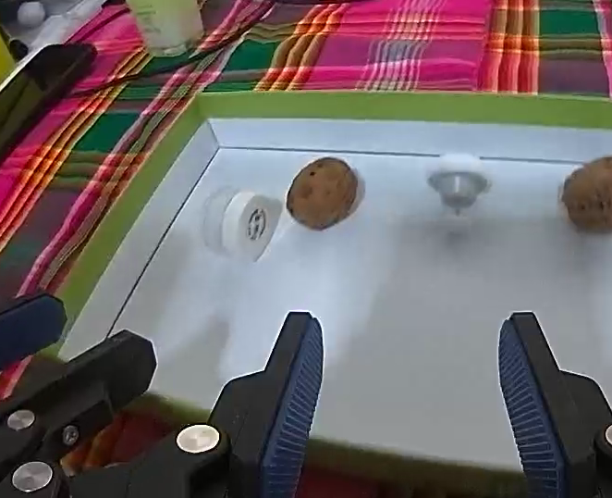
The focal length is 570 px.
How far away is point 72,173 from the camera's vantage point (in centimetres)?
31.8

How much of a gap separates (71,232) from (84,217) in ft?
0.04

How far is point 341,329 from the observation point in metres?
0.20

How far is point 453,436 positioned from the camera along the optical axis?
167 mm

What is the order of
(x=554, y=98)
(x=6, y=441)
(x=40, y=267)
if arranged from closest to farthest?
(x=6, y=441) < (x=554, y=98) < (x=40, y=267)

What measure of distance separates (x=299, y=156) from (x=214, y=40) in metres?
0.17

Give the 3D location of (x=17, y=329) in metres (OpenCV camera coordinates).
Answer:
(-0.093, 0.027, 0.165)

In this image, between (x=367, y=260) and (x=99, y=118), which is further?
(x=99, y=118)

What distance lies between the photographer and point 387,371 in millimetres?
188

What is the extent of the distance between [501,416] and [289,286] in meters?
0.10

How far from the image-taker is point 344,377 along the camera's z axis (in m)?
0.19

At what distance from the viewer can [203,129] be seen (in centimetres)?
27.5

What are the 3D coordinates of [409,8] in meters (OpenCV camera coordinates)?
(0.065, -0.157, 0.345)

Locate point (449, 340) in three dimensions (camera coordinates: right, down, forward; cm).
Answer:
(4.8, 3.2, 18.8)

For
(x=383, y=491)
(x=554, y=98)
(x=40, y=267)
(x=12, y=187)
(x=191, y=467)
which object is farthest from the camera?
(x=12, y=187)

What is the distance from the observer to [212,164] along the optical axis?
11.11 inches

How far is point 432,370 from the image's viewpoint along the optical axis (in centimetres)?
18.3

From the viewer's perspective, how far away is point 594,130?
7.97 inches

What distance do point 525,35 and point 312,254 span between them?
187mm

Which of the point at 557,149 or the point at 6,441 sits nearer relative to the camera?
the point at 6,441

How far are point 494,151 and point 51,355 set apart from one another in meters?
0.20

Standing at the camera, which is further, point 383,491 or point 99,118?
point 99,118

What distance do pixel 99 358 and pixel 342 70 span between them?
8.90 inches
